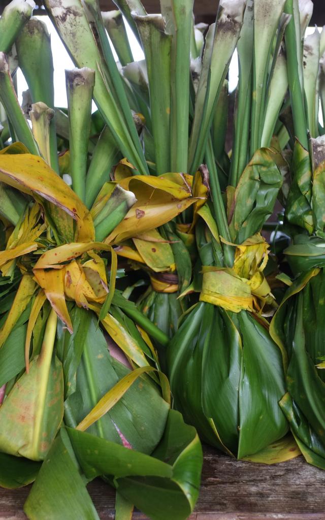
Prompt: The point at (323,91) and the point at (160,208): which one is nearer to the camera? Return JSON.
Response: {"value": "point at (160,208)"}

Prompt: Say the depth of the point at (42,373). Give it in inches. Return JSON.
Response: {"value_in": 35.3}

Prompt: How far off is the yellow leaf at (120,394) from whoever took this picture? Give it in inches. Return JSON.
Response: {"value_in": 34.4}

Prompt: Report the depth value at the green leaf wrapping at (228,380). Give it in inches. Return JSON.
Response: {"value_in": 35.5}

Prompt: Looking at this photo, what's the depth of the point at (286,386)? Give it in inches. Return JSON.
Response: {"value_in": 36.9}

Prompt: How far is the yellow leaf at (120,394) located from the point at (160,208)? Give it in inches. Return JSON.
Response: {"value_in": 10.0}

